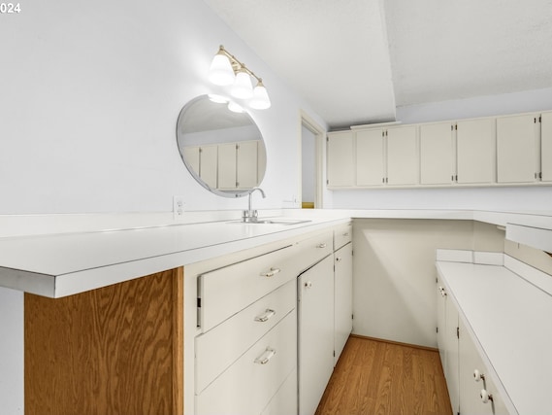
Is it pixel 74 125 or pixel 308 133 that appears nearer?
pixel 74 125

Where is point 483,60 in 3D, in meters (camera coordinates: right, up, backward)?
(1.97, 1.39, -2.55)

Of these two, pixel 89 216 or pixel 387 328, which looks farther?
pixel 387 328

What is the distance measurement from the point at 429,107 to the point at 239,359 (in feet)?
13.0

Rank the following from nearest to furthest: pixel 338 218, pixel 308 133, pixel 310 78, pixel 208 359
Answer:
pixel 208 359 < pixel 338 218 < pixel 310 78 < pixel 308 133

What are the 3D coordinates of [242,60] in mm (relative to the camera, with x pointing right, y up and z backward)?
(-228, 1001, -1913)

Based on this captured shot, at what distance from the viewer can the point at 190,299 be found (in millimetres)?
640

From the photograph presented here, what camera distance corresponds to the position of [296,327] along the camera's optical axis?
1.20 metres

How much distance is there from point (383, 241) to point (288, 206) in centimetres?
87

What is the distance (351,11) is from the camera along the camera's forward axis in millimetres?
1584

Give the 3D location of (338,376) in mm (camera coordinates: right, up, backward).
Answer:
(414, -1117, -1825)

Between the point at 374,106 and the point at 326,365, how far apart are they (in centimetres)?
269

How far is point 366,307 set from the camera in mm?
2298

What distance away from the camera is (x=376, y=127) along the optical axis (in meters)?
3.55

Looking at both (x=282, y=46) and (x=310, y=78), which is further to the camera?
(x=310, y=78)

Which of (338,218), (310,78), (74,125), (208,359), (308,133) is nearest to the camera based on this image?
(208,359)

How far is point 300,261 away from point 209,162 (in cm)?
76

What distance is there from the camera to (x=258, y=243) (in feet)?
2.83

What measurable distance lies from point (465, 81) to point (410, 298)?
248cm

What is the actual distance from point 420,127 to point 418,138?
0.43 feet

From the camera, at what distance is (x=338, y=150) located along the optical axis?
147 inches

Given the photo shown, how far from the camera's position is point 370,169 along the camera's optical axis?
358 centimetres

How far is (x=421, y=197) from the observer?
3.64 meters
